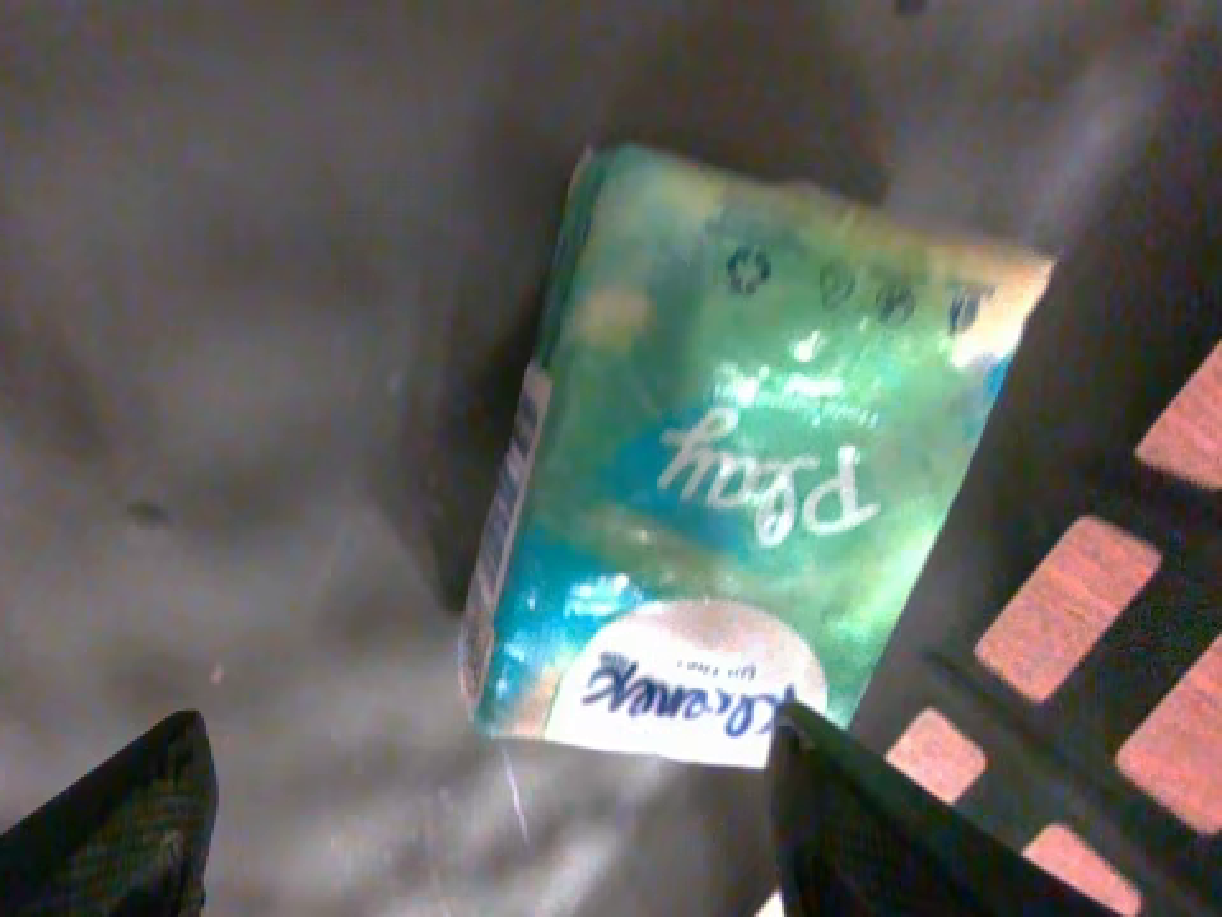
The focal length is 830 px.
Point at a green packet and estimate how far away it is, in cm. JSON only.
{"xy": [780, 334], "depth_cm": 8.6}
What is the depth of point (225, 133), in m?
0.098
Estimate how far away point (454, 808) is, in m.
0.141
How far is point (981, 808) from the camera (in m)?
0.116
